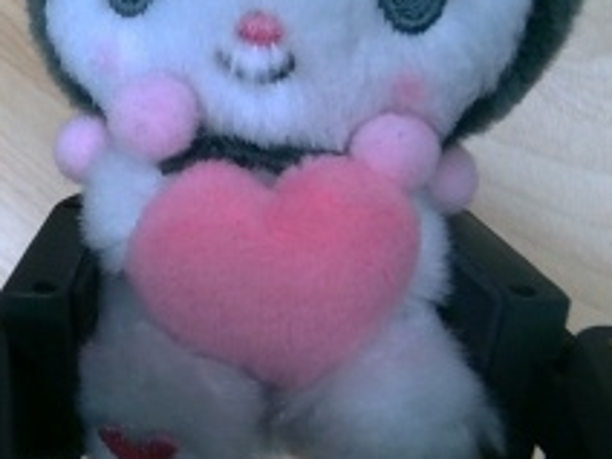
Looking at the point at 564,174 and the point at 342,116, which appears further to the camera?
the point at 564,174

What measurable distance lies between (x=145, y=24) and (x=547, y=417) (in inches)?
2.40

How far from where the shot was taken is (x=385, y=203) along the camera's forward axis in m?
0.06

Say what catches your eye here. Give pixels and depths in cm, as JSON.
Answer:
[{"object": "toy", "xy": [272, 160], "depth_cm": 6.3}]

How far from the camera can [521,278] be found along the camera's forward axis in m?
0.08

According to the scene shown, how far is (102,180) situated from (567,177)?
179 mm

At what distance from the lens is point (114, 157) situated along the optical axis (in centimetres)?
6.4

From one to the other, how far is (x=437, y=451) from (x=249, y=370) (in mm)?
18

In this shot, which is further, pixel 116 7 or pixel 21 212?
pixel 21 212

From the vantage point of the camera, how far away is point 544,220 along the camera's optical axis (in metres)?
0.21

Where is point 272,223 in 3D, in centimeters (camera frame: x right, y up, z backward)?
(-0.3, 0.1, -5.7)

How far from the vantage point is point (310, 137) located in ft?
0.20

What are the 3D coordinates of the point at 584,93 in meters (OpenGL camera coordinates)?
(0.086, 0.043, -0.212)

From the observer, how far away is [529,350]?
0.253 ft

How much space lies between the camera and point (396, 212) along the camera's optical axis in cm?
6.1

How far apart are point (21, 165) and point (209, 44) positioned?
0.17 metres

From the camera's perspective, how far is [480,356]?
0.08 m
